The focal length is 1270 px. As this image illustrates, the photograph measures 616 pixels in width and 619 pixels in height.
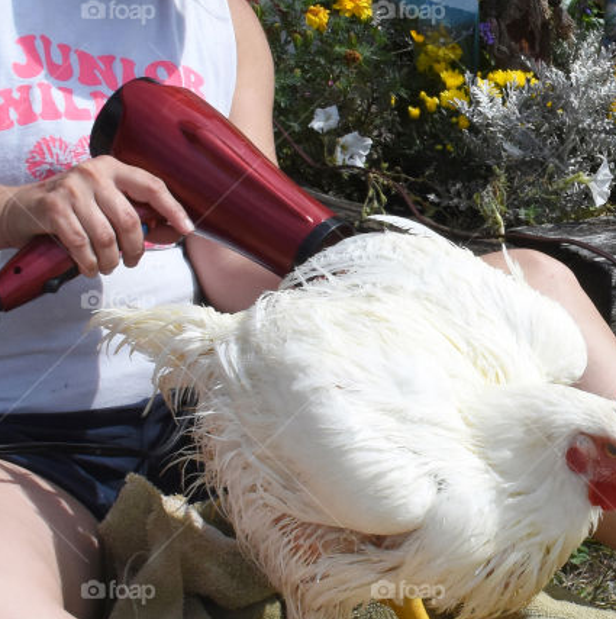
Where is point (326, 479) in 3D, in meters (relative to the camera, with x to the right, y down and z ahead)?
(0.02, 0.19, 1.47)

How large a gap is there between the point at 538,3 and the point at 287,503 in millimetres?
1912

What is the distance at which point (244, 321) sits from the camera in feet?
5.28

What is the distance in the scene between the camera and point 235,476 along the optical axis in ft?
5.22

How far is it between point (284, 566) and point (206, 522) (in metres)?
0.44

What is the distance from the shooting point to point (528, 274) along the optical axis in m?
1.91

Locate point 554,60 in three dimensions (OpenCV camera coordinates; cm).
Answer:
(62, -62, 315)

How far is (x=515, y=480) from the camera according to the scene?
153 centimetres

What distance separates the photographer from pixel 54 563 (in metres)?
1.62

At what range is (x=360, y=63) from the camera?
2955mm

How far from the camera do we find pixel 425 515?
148 cm

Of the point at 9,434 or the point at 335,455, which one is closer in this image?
the point at 335,455

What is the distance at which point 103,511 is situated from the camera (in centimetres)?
185

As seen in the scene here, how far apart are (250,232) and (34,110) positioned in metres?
0.35

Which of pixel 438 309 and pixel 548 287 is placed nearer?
pixel 438 309

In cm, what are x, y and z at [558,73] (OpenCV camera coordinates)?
(57, -53, 284)

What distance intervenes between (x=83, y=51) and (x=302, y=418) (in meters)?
0.74

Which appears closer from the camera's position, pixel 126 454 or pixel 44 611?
pixel 44 611

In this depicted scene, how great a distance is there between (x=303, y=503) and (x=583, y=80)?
161 centimetres

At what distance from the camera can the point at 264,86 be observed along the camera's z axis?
217 centimetres

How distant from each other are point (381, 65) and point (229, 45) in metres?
0.97
